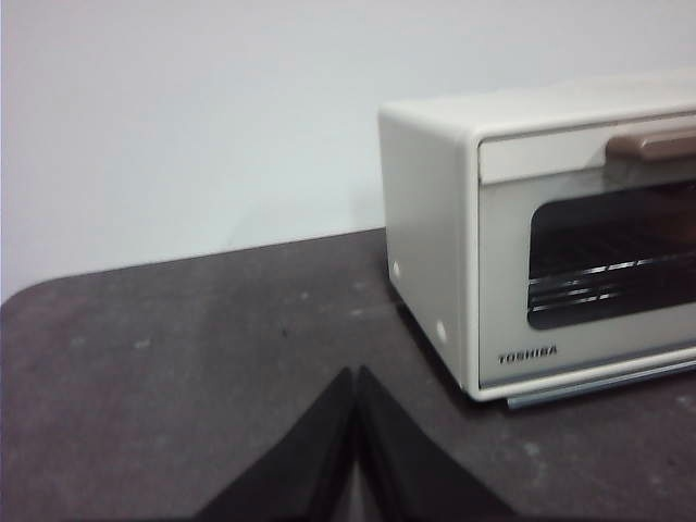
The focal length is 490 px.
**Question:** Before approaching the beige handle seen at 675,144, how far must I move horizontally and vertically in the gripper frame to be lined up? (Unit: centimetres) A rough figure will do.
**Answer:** 16 centimetres to the right and 4 centimetres up

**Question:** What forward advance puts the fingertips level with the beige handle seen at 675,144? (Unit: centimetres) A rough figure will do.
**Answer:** 16 centimetres

